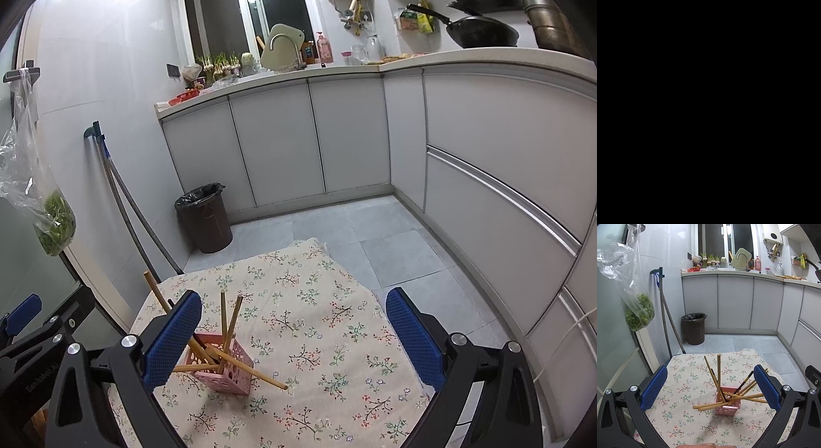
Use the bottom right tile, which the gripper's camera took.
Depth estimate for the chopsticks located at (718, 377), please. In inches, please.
Around 10.6 inches.
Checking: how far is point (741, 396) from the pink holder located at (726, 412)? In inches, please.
I'd say 3.3 inches.
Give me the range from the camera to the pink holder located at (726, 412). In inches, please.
Roughly 10.9 inches from the viewpoint.
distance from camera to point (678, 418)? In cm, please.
28.8 centimeters.
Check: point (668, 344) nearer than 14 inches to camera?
no
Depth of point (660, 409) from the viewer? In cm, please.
It's 31.1 centimeters away.
